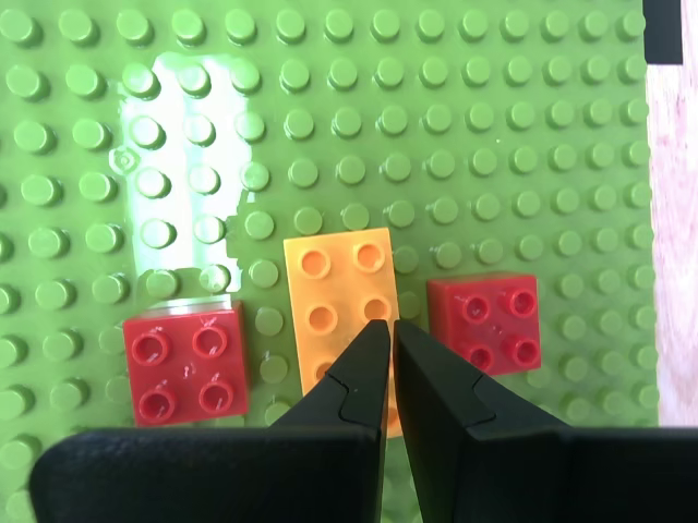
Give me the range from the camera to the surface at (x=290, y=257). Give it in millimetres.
Close to 124 millimetres.

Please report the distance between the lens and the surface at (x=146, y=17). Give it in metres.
The camera is 0.134 metres from the surface at (x=146, y=17).

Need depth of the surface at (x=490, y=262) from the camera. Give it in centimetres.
I'd say 15.7 centimetres.

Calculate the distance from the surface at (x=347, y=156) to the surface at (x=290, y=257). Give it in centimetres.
roughly 4.4 centimetres

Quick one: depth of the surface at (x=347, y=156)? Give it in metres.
Depth: 0.146 metres.

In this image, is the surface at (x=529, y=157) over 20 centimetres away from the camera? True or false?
False

